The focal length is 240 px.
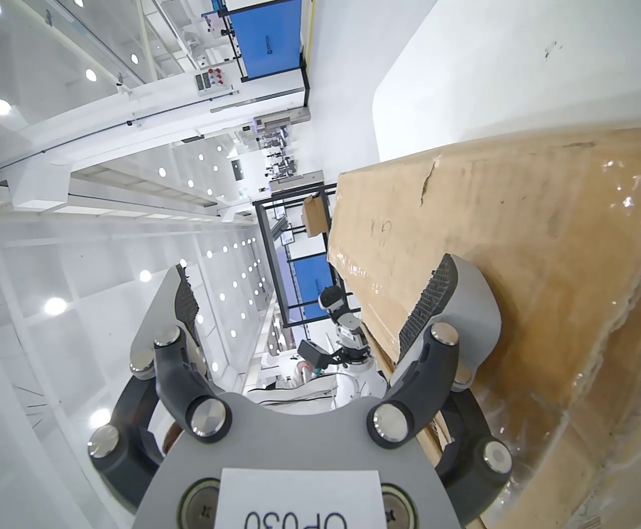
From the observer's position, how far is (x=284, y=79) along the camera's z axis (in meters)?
4.13

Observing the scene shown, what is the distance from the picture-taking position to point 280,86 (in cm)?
413.4

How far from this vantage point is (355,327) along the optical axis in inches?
19.13

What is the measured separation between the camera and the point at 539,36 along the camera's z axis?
0.537 feet

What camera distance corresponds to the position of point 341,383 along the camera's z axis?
1.777 ft

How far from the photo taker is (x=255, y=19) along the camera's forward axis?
2.97m

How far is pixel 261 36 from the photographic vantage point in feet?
10.75

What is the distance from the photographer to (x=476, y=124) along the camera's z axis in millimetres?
257
